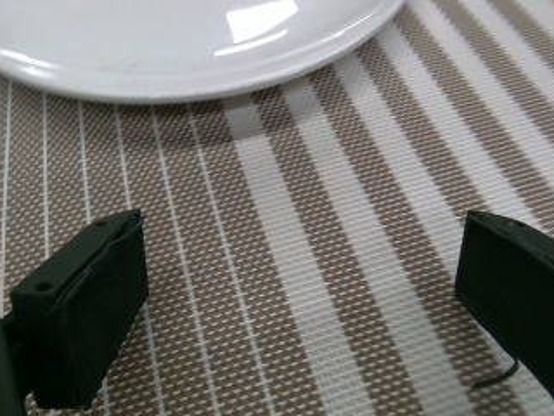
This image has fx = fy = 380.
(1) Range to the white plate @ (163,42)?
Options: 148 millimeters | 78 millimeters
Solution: 148 millimeters
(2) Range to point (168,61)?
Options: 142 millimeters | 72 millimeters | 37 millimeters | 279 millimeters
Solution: 142 millimeters
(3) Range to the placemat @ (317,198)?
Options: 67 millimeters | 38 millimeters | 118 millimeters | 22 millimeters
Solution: 118 millimeters
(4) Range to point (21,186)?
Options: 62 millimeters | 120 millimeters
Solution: 120 millimeters
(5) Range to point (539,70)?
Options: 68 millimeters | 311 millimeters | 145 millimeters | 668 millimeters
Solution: 145 millimeters
